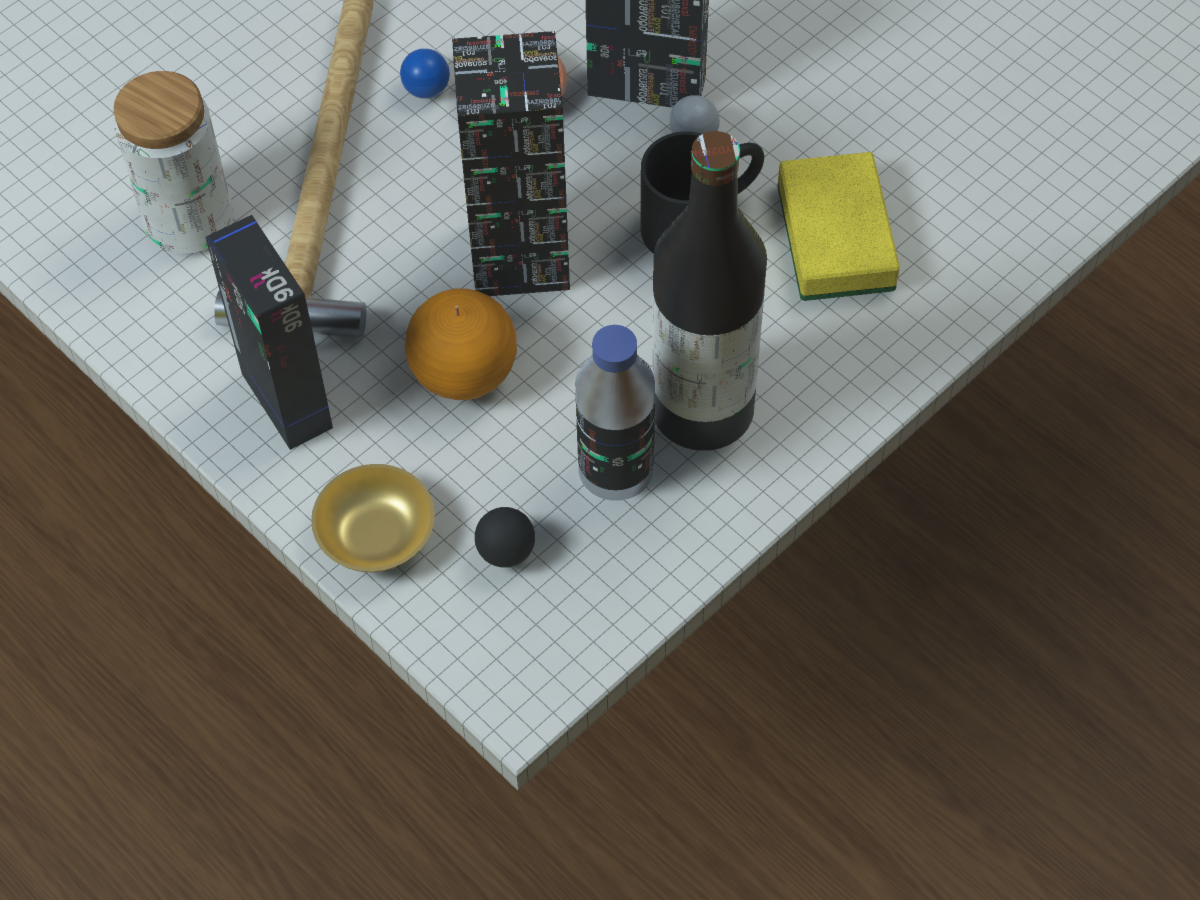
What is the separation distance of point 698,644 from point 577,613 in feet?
2.645

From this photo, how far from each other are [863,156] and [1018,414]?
831 mm

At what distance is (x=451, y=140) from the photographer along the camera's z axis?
182.0cm

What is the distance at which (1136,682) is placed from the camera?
2365 mm

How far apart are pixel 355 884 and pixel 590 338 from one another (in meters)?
0.782

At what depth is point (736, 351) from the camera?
1566mm

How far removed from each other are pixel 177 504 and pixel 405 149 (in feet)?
2.611

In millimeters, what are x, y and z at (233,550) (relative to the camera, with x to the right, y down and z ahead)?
(-393, 108, 2458)

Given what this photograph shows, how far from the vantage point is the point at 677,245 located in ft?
4.915

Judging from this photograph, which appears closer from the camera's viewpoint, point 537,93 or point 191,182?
point 537,93

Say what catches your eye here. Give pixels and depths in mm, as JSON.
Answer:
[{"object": "box", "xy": [270, 330], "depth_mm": 1545}, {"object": "sponge", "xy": [837, 226], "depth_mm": 1734}]

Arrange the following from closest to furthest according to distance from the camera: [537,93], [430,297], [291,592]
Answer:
1. [537,93]
2. [430,297]
3. [291,592]

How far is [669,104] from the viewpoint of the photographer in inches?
72.08

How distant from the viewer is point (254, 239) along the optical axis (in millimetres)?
1557

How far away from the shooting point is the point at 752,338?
1.570 metres

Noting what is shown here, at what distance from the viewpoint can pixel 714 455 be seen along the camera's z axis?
1.666 m

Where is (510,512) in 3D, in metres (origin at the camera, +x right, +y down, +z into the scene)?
(-0.062, 0.044, 1.597)
